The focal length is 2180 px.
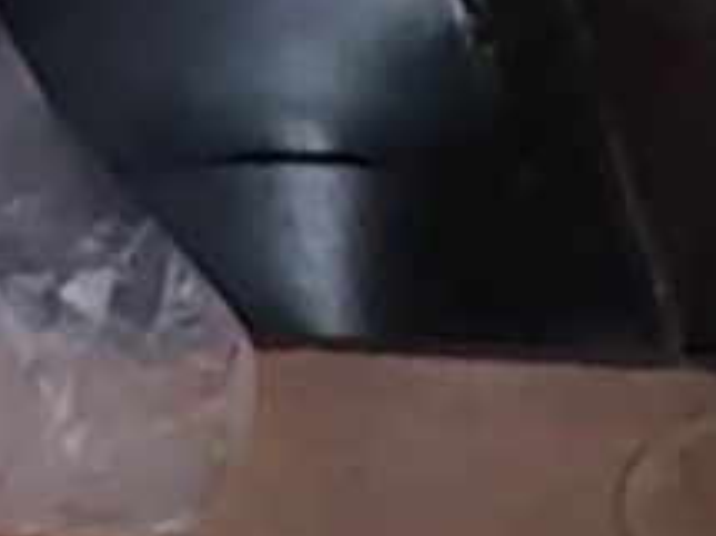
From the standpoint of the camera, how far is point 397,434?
40.25 inches

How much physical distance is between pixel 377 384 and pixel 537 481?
88 mm

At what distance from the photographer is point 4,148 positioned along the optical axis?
990mm

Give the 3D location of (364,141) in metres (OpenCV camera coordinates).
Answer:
(0.004, -0.086, 1.482)

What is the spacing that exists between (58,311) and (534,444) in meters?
0.23

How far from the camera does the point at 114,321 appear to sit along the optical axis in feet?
3.30

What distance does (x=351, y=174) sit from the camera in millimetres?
1368

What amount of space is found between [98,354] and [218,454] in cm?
7.3

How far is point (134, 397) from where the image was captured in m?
1.00

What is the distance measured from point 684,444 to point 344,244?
0.40 m

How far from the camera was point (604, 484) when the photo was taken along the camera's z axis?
1.01 metres

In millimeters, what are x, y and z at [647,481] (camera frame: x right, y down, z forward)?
(130, 96, 1000)

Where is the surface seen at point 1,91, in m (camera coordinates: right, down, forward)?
(-0.161, -0.080, 0.976)

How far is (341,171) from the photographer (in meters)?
1.38

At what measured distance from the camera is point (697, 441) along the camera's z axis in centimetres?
100.2

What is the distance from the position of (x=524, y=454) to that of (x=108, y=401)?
195mm

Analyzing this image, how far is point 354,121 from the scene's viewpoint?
149.1cm
